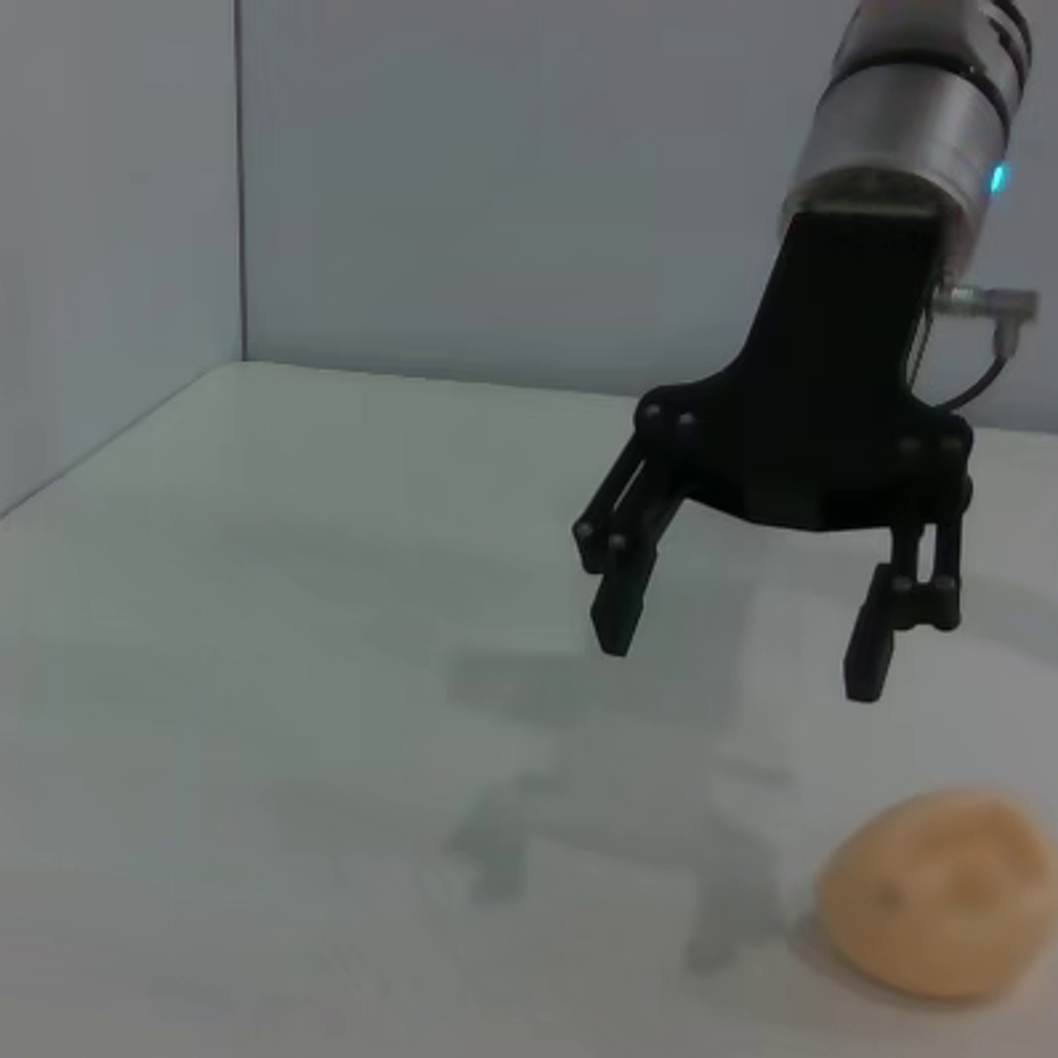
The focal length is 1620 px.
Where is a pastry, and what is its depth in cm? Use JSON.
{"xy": [942, 897], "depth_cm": 43.9}
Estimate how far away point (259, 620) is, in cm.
66.8
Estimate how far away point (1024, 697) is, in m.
0.612
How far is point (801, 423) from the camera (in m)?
0.442
